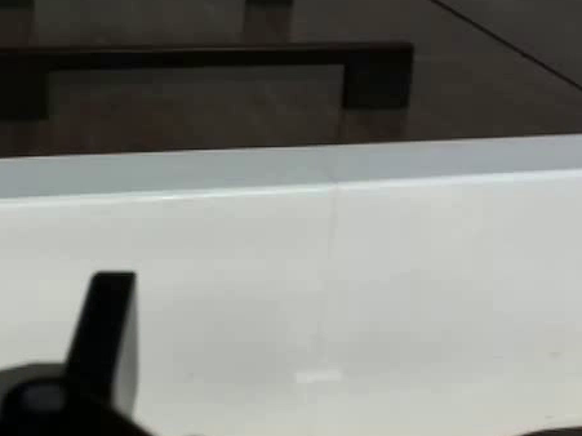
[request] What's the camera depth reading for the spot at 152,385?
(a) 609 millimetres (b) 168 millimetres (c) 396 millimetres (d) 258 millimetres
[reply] (c) 396 millimetres
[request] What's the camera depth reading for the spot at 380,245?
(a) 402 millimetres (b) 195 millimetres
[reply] (a) 402 millimetres
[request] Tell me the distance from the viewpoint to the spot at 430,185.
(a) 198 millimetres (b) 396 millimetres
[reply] (b) 396 millimetres
